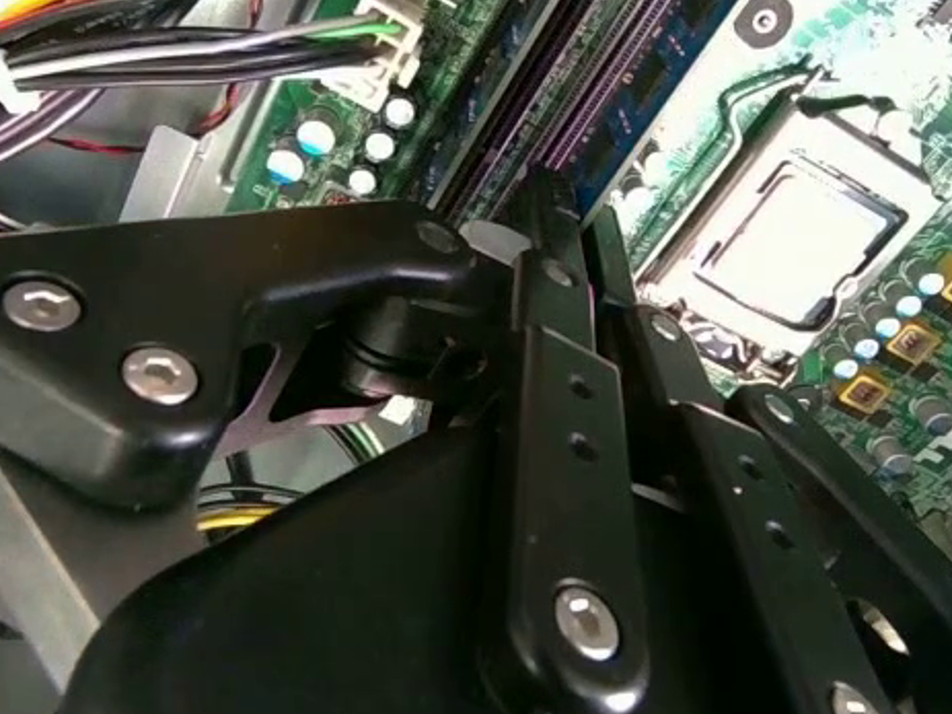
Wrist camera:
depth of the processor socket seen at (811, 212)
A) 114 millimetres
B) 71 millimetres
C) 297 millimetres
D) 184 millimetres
D
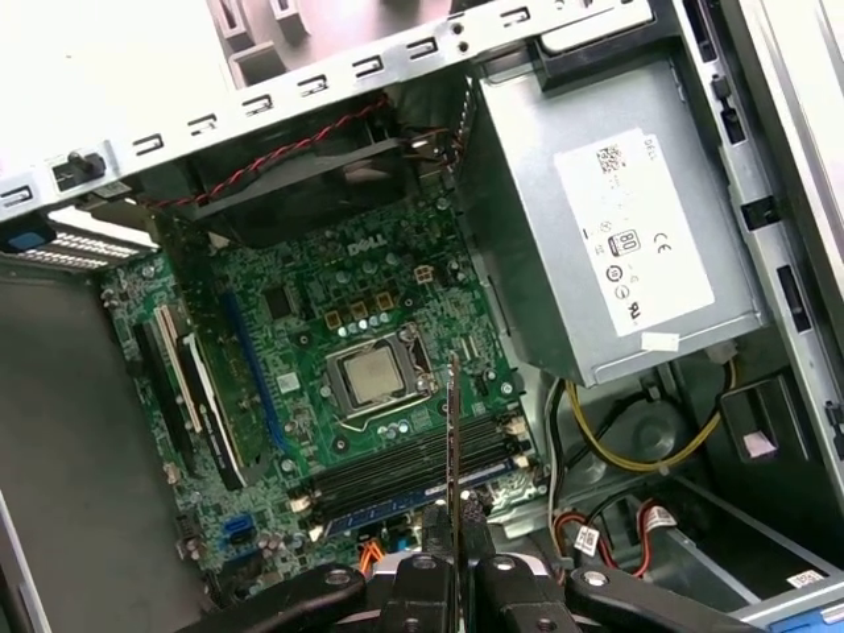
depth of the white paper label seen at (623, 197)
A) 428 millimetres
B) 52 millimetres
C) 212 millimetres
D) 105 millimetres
C
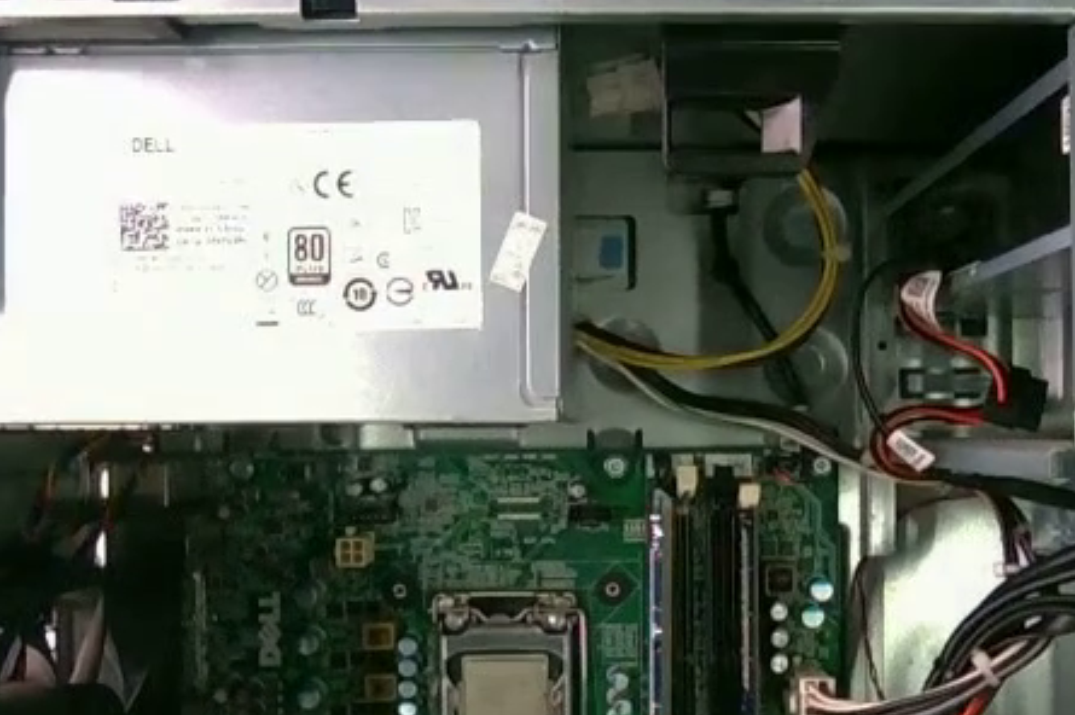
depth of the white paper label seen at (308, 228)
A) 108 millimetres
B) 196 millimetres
B
